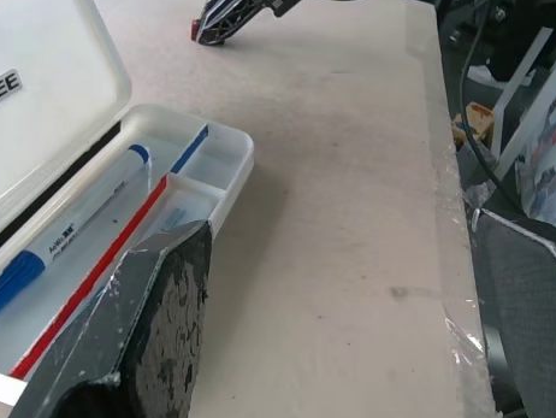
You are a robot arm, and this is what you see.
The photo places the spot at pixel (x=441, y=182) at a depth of thirty-four centimetres.
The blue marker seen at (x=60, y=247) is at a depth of twenty-three centimetres.
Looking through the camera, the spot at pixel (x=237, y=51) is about forty-three centimetres away.
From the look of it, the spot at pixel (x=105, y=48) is twenty-nine centimetres from the camera.
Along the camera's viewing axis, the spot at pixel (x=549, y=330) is seven centimetres out.
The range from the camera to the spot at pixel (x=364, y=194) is thirty-one centimetres.
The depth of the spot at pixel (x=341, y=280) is twenty-five centimetres.
